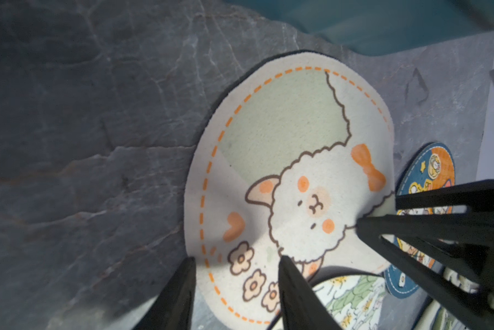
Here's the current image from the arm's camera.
From the wrist camera, does the alpaca coaster at (291, 167) show up left or right of the gripper? -> right
How far should I advance the hand so its fingertips are level with the alpaca coaster at (291, 167), in cm? No need to be exact. Spell it out. -> four centimetres
